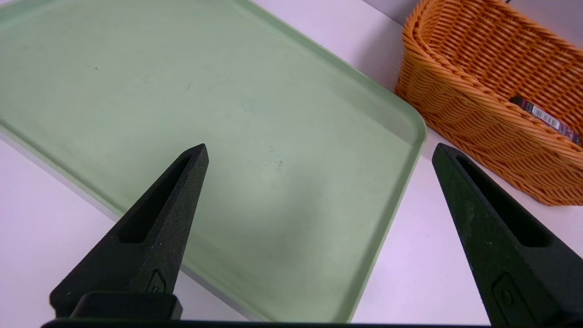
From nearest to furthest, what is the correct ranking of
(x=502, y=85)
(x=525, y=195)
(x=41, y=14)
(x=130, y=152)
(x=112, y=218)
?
(x=112, y=218)
(x=130, y=152)
(x=41, y=14)
(x=525, y=195)
(x=502, y=85)

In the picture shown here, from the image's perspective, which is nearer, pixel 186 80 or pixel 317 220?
pixel 317 220

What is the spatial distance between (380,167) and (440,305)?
0.129 meters

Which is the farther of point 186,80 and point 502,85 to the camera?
point 502,85

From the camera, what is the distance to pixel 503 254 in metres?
0.075

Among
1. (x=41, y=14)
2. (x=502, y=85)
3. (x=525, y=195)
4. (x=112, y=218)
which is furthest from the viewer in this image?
(x=502, y=85)

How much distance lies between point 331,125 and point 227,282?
0.581 feet

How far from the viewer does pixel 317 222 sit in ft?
0.808

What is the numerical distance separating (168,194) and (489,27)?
43.6 centimetres

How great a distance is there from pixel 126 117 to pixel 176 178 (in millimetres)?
184

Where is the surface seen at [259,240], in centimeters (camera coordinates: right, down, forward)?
(-2.6, 5.7, 22.6)

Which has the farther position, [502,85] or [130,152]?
[502,85]

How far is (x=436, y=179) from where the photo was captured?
30.7cm

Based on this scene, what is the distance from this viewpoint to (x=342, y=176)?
0.899 ft

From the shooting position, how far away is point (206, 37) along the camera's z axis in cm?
31.3

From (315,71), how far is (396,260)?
0.213m

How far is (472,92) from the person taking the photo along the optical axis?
0.253 meters

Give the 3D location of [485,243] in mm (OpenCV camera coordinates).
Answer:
(55, 22, 84)

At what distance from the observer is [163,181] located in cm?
9.3

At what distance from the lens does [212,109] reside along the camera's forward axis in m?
0.272

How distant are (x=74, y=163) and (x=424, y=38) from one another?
1.303 feet

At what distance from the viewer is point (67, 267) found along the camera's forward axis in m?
0.187

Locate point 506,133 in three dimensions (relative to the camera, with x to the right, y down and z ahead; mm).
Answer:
(201, -31, 276)
